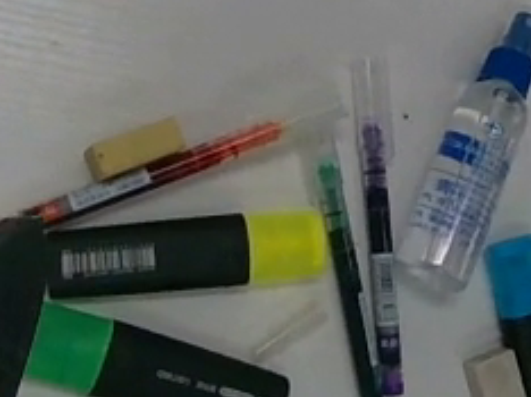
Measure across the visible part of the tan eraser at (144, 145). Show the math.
Physical size ~ 3.5 cm
Edges: (89, 165), (181, 132)
Size in the image = sqrt((181 - 89)**2 + (165 - 132)**2) = 98 px
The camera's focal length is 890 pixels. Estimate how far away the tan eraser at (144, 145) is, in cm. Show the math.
Depth = focal length * physical size / size in the image = 890 * 3.5 / 98 = 31.8 cm
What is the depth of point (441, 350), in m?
0.377
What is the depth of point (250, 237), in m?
0.336
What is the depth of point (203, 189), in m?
0.347
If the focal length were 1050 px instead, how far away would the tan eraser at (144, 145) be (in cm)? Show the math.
Depth = focal length * physical size / size in the image = 1050 * 3.5 / 98 = 37.5 cm
